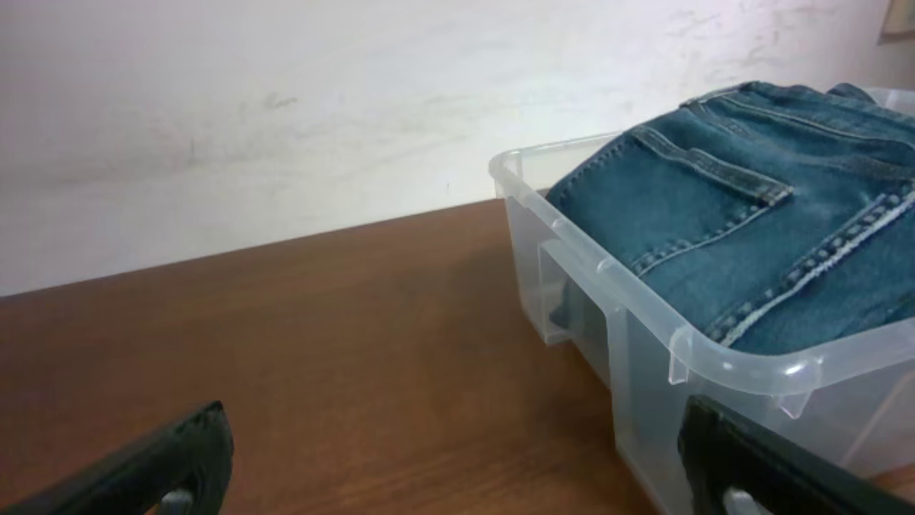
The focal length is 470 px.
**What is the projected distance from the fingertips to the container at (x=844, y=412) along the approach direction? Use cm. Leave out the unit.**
7.3

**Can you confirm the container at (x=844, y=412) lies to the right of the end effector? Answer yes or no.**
Yes.

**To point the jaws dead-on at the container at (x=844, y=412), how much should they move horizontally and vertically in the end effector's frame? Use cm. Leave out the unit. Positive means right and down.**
(16.0, 6.9)

